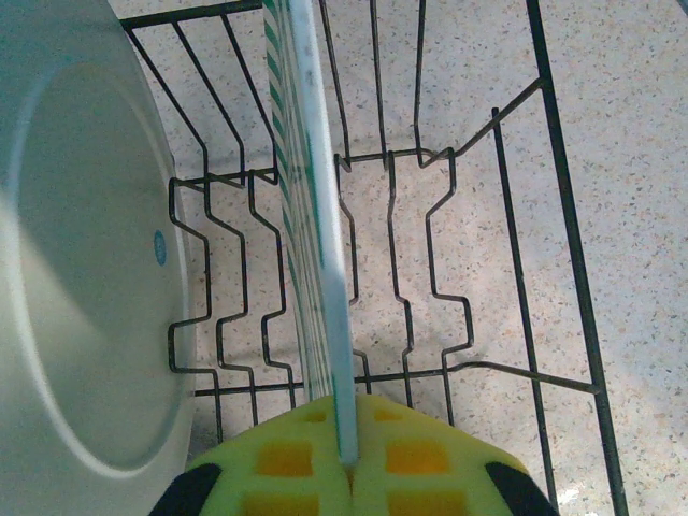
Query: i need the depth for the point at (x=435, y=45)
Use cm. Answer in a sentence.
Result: The point at (x=435, y=45) has a depth from the camera of 31.8 centimeters.
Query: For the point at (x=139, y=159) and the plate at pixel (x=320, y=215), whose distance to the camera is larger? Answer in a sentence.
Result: Looking at the point at (x=139, y=159) and the plate at pixel (x=320, y=215), the one further back is the point at (x=139, y=159).
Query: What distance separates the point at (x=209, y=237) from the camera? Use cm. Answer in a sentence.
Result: From where the picture was taken, the point at (x=209, y=237) is about 31.6 centimeters away.
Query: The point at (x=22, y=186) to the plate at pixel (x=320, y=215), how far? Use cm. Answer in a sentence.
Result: The straight-line distance between the point at (x=22, y=186) and the plate at pixel (x=320, y=215) is 9.8 centimeters.
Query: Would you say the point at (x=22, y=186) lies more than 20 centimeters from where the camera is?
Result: No
